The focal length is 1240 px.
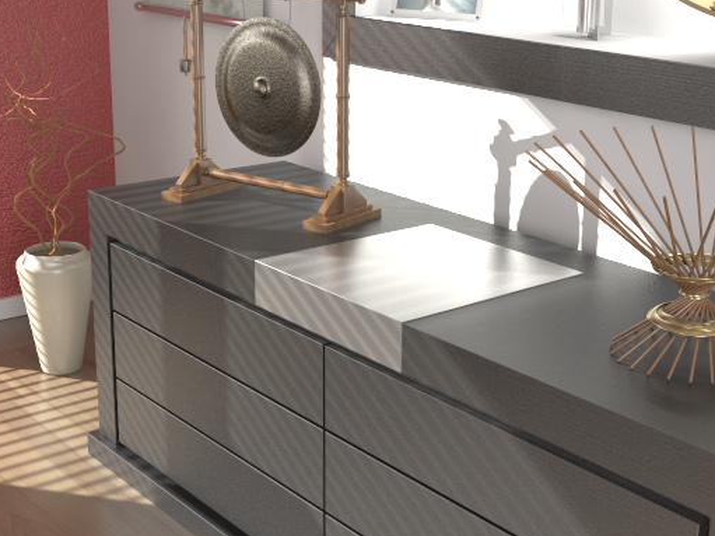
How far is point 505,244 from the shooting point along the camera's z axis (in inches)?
89.1

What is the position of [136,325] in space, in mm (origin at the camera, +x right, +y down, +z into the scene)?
(-450, 116, 2579)

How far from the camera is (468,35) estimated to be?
7.94 ft

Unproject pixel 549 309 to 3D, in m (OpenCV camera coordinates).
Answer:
(0.30, 0.06, 1.91)

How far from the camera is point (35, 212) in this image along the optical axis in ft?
12.1

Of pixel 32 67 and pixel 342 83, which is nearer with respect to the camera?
pixel 342 83

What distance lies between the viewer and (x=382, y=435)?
1.95 metres

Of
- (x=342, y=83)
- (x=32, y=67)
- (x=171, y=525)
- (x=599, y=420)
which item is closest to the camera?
(x=599, y=420)

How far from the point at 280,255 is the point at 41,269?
1.16 metres

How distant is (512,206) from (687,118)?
49 centimetres

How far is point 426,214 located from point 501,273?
1.35 ft

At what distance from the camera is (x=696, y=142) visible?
6.72 feet

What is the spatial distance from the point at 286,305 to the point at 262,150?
1.62 feet

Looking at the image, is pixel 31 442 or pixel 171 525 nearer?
pixel 171 525

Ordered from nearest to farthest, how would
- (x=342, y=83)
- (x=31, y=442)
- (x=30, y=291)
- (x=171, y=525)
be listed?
(x=342, y=83) → (x=171, y=525) → (x=31, y=442) → (x=30, y=291)

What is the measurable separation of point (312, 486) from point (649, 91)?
0.88 meters

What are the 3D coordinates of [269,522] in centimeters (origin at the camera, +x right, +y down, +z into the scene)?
(-16, 46, 228)

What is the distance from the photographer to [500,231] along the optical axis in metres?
2.35

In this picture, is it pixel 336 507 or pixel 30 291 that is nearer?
pixel 336 507

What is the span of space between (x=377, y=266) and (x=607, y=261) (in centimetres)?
41

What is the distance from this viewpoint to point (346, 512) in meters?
2.07

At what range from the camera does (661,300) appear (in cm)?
196

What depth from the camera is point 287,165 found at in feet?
9.47
